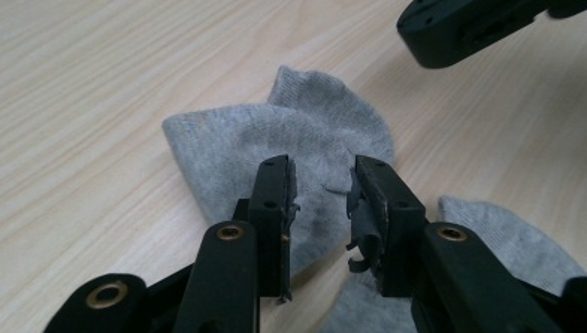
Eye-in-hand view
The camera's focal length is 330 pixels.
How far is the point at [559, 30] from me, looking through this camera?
8.1 inches
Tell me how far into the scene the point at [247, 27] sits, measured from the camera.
8.1 inches
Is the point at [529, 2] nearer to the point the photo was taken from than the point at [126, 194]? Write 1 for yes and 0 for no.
1
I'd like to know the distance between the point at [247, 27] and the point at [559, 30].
7.8 inches
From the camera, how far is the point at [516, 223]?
5.4 inches
